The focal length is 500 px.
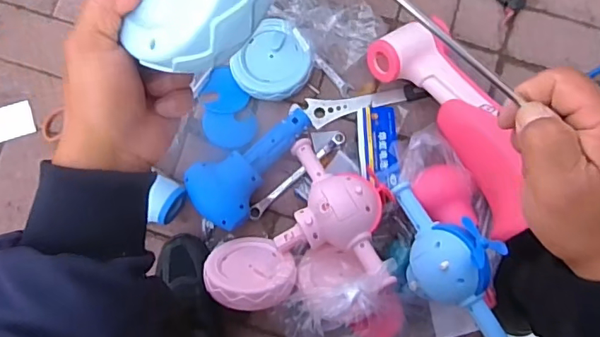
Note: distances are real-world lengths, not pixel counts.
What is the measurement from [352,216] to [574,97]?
19.86 inches

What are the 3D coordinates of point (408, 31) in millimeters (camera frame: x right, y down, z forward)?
(179, -228, 836)

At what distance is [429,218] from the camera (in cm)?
77.6

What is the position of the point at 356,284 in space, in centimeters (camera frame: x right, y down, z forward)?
(8.5, 17.5, 75.6)

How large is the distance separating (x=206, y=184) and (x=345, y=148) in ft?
0.83

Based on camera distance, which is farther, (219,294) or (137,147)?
(219,294)

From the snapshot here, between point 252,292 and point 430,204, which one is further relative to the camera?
point 430,204

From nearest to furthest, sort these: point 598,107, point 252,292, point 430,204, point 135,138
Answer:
point 598,107 < point 135,138 < point 252,292 < point 430,204

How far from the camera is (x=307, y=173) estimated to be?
861 millimetres

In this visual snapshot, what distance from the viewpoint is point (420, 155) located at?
0.84 metres

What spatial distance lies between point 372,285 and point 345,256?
7.8 cm

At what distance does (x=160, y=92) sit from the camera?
1.188 ft

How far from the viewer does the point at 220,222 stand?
815 millimetres

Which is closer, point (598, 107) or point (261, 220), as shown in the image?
point (598, 107)

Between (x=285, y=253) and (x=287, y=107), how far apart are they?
10.61 inches

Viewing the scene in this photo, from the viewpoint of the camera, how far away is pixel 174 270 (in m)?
0.82

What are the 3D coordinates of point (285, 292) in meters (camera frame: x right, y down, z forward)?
(-0.023, 0.189, 0.756)

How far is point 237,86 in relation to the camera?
2.903 ft

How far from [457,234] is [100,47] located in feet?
1.90

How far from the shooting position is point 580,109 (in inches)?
11.01

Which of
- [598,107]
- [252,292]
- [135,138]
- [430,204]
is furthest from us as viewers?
[430,204]

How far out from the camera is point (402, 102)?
902 mm

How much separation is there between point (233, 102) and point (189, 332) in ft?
1.29
